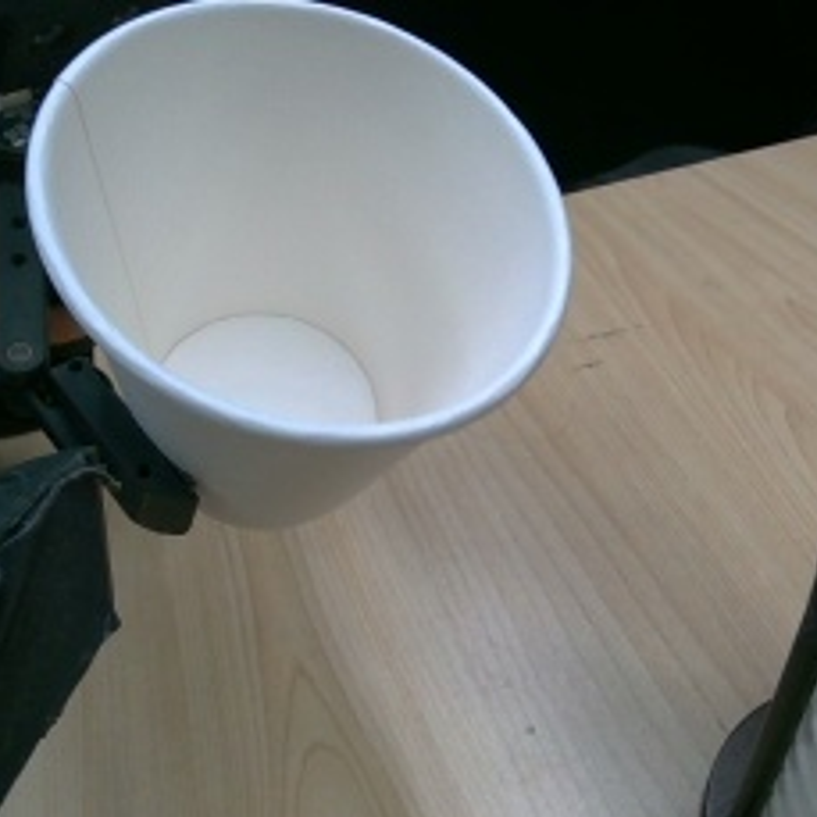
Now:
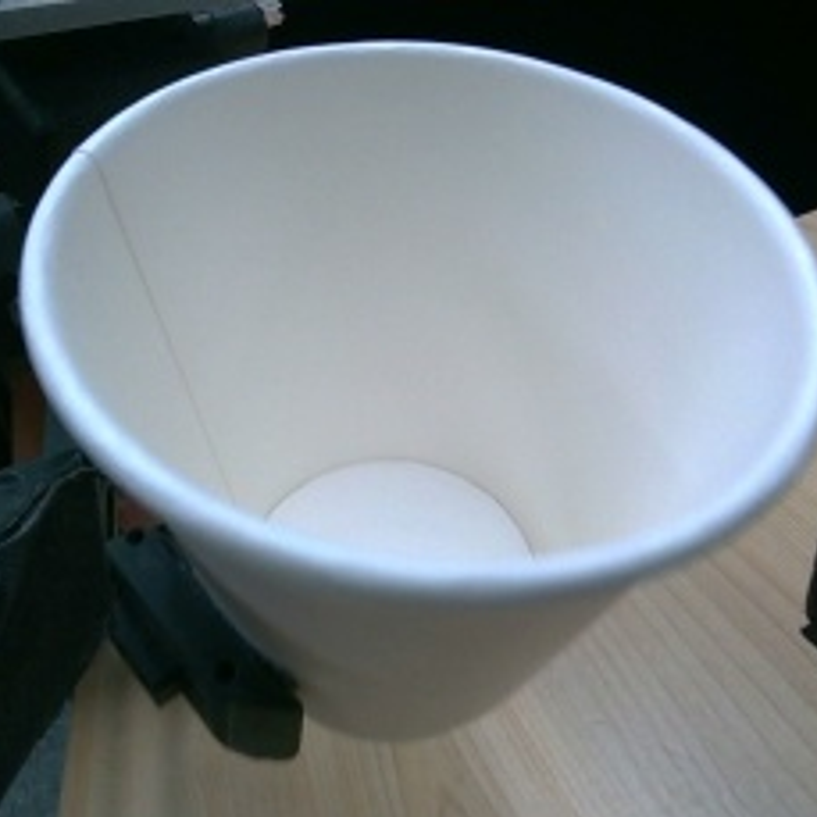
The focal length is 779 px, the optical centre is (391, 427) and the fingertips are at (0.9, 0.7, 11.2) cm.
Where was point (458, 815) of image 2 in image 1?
[308, 684]
